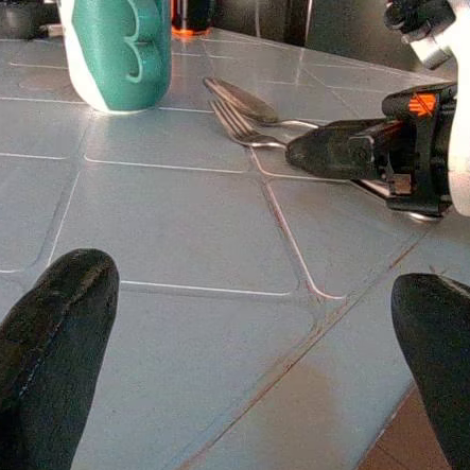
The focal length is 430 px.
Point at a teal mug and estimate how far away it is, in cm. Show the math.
Location: (118, 39)
Edges: (67, 56), (170, 56)
Size in the image = 170 - 67 = 103 px
Real size: about 7.3 cm
Depth = focal length * real size / size in the image = 430 * 7.3 / 103 = 30.5 cm
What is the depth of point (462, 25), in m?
0.169
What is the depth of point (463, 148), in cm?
17.6
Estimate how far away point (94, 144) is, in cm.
27.5
